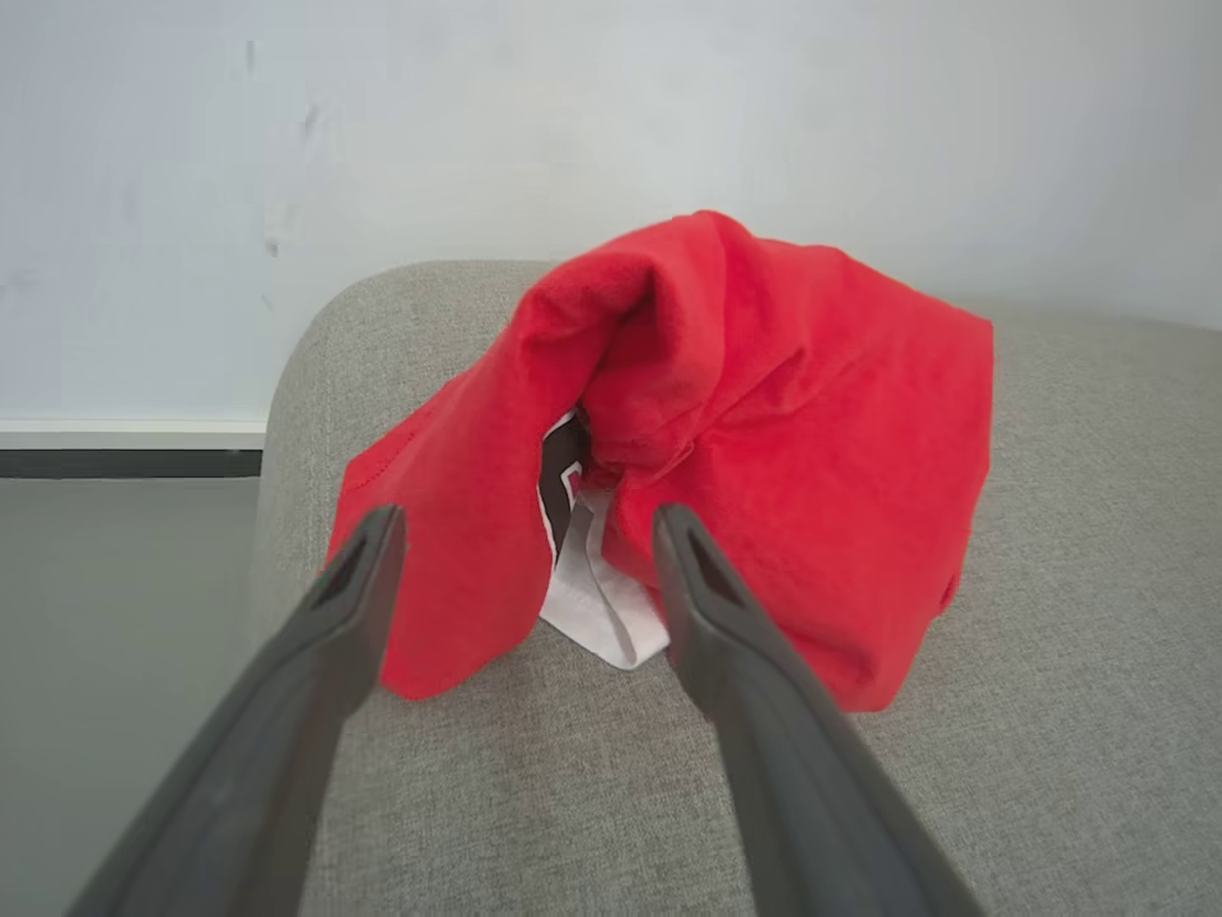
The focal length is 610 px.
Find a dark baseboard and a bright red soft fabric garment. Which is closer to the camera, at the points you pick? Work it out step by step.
Dark baseboard: at (157, 462), depth ≈ 56.9 cm
Bright red soft fabric garment: at (779, 380), depth ≈ 15.2 cm
Compare the depths: 15.2 < 56.9
Closer: bright red soft fabric garment
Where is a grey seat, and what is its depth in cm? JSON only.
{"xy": [1118, 736], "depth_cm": 18.9}
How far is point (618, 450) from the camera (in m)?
0.149
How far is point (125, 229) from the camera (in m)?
0.412
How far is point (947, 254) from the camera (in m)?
0.530
